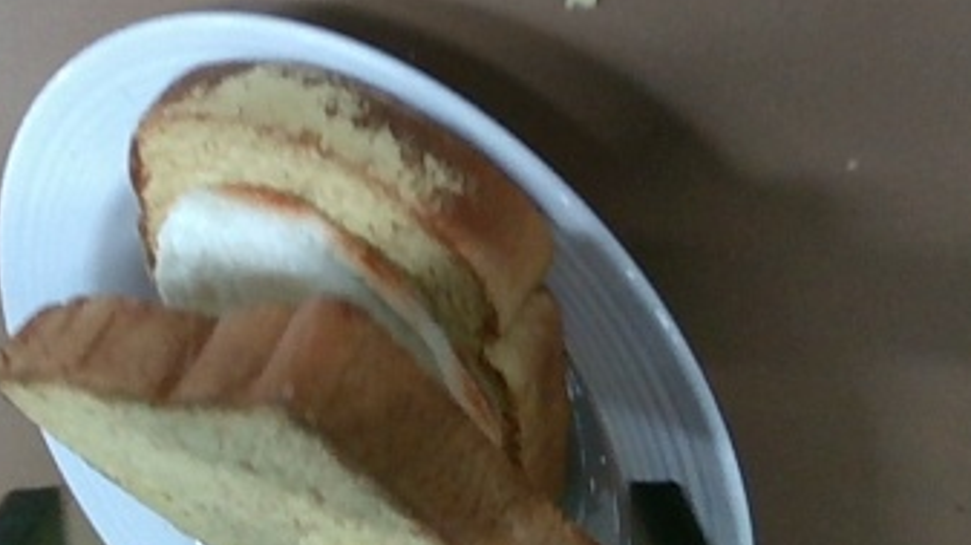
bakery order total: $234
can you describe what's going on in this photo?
a white oval-looking plate with a ridged rim sits on a brown surface, holding pieces of what looks like bread or cake with browned crusts. one piece in the middle is much whiter inside than the others. two dark gripper tips poke in at the bottom edge, and there are a couple of small crumbs on the surface.
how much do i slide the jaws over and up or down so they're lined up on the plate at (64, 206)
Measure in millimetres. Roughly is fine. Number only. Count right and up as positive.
(-83, +18)
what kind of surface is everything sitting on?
a plain brown surface
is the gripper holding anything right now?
no, the dark fingertips at the bottom edge don't seem to be gripping anything.
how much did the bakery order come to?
the bakery order came to $234.
